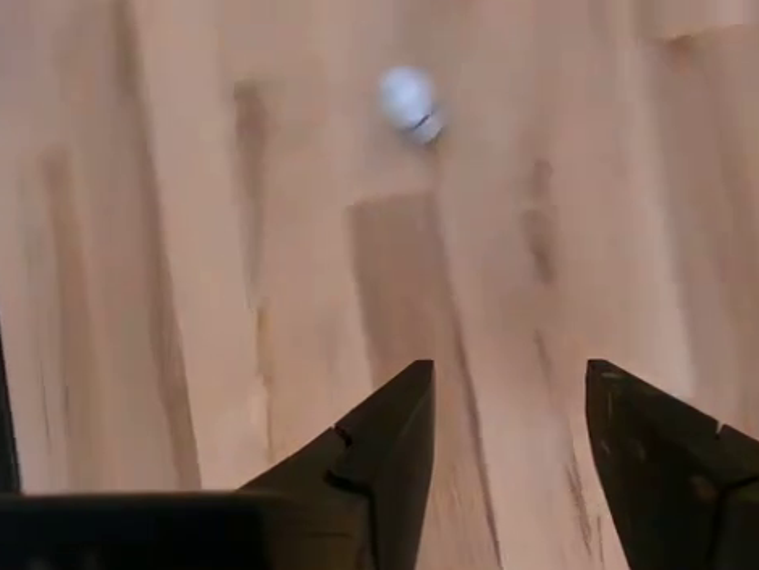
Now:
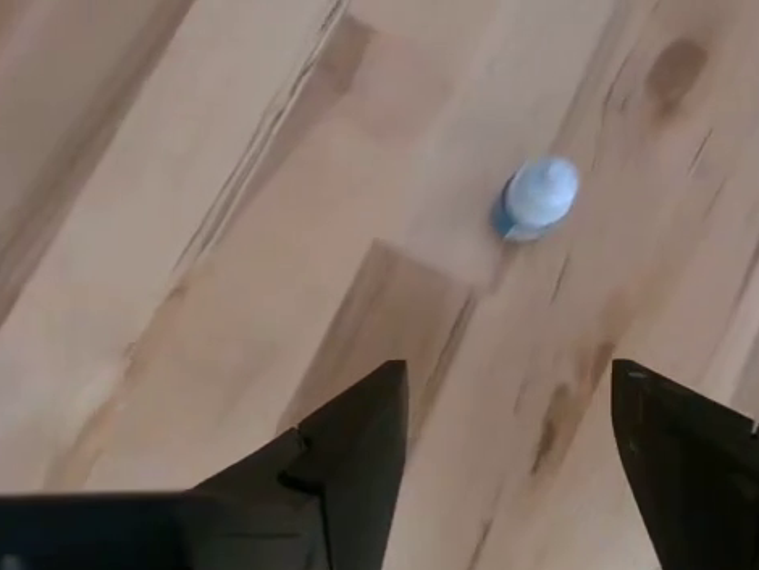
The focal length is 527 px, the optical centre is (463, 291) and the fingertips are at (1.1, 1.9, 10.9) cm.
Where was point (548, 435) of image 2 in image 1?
[539, 252]
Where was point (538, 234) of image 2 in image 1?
[437, 128]
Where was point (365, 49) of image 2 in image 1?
[260, 97]
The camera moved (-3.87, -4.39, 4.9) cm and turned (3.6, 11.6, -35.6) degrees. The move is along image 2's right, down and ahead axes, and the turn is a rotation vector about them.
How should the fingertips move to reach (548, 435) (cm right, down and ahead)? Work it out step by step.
Match in image 1: (539, 252)
Lens distortion: small
Without the rotation = (539, 252) rotated by (-3.6, -11.6, 35.6) degrees = (437, 302)
Disparity in y = 302 − 435 = -133 px
Pixels from centre = 302 − 291 = 11 px
Depth = (focal length × move down − pixels from centre × move ahead) ÷ disparity = (527 × (-4.39) − 11 × 4.9) ÷ (-133) = (-2313.53 − 53.9) ÷ (-133) = -2367.43 ÷ (-133) = 17.8 cm
Right of the camera = (x − centre x) × depth ÷ focal length = (548 − 463) × 17.8 ÷ 527 = 2.9 cm
Down from the camera = (y − centre y) × depth ÷ focal length = (435 − 291) × 17.8 ÷ 527 = 4.9 cm
From the fingertips = (right, down, depth) − fingertips = (2.9, 4.9, 17.8) − (1.1, 1.9, 10.9) = (1.8, 3.0, 6.9) cm
Would closing now pinch that exact spot? no
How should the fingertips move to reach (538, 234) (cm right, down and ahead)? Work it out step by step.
Match in image 1: (437, 128)
Lens distortion: small
Without the rotation = (437, 128) rotated by (-3.6, -11.6, 35.6) degrees = (427, 143)
Disparity in x = 427 − 538 = -111 px
Pixels from centre = 427 − 463 = -36 px
Depth = (focal length × move right − pixels from centre × move ahead) ÷ disparity = (527 × (-3.87) − (-36) × 4.9) ÷ (-111) = (-2039.49 − (-176.4)) ÷ (-111) = -1863.09 ÷ (-111) = 16.8 cm
Right of the camera = (x − centre x) × depth ÷ focal length = (538 − 463) × 16.8 ÷ 527 = 2.4 cm
Down from the camera = (y − centre y) × depth ÷ focal length = (234 − 291) × 16.8 ÷ 527 = -1.8 cm
From the fingertips = (right, down, depth) − fingertips = (2.4, -1.8, 16.8) − (1.1, 1.9, 10.9) = (1.3, -3.7, 5.9) cm
Would closing now pinch that exact spot? no
